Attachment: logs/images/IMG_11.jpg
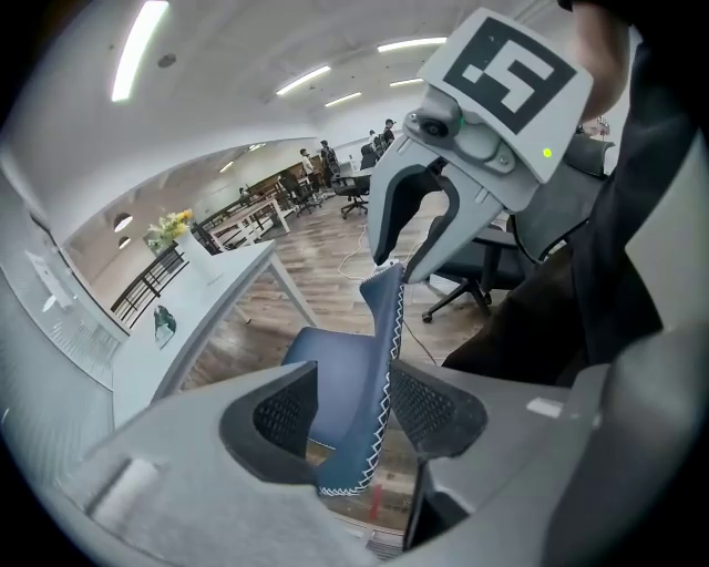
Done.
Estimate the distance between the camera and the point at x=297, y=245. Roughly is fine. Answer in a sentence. I'd estimate 252 cm.
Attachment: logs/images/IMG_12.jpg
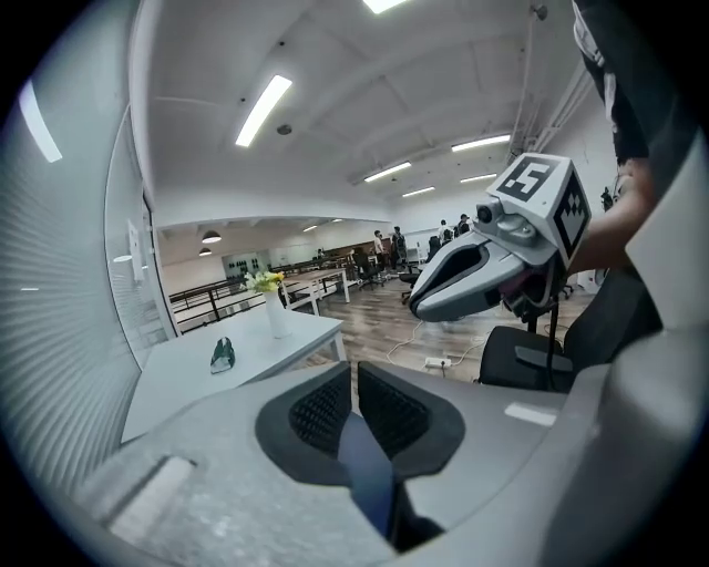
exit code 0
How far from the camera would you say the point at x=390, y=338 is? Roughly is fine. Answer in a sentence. It's roughly 192 cm from the lens.
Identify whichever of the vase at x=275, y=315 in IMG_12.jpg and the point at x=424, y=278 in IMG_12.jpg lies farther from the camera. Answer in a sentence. The vase at x=275, y=315 in IMG_12.jpg is the farther one.
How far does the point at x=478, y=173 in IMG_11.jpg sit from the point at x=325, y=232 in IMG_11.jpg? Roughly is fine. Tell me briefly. Straight line: 261 cm.
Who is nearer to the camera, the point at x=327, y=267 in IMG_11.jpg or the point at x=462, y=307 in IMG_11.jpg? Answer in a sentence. That would be the point at x=462, y=307 in IMG_11.jpg.
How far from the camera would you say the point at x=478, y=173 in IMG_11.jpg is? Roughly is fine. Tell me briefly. Close to 9 cm.
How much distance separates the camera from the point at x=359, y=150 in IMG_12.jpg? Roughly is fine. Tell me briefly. Estimated at 340 cm.
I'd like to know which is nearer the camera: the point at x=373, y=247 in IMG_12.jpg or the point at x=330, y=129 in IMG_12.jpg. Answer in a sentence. It's the point at x=330, y=129 in IMG_12.jpg.
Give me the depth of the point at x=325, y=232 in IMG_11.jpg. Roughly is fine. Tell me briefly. About 255 cm.
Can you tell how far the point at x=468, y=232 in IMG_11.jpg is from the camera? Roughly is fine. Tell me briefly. About 10 cm.
